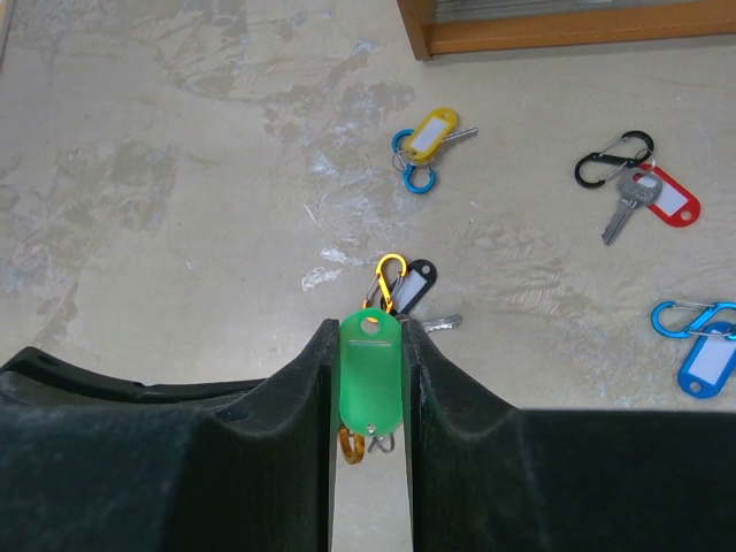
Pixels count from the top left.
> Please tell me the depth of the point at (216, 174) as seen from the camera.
0.38 m
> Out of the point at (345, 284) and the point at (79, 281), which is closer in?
the point at (345, 284)
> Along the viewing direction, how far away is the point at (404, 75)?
0.34 m
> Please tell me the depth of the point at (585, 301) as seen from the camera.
0.29 m
